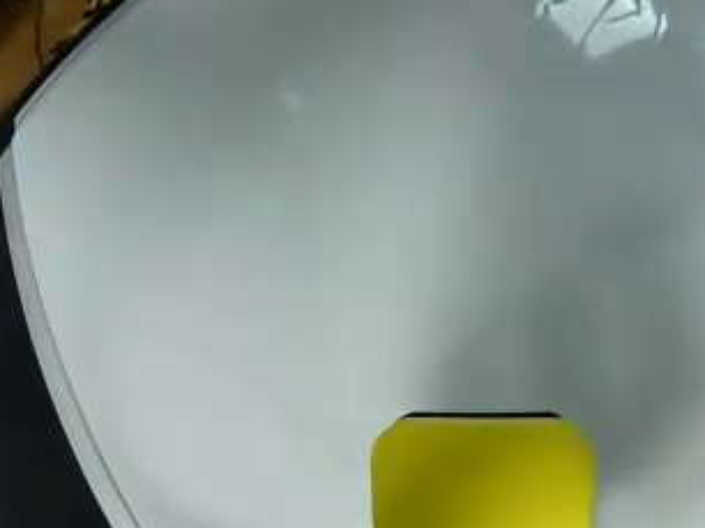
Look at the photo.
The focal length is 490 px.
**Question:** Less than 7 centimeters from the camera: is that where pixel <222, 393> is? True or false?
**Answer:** False

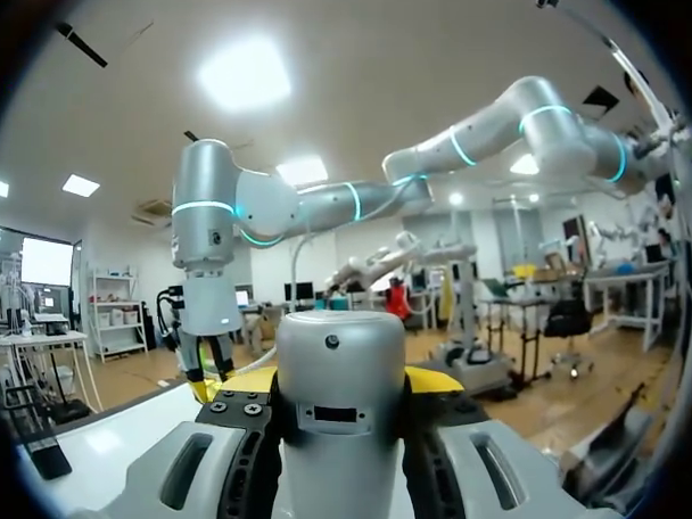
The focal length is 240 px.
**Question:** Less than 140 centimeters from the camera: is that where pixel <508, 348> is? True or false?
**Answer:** False

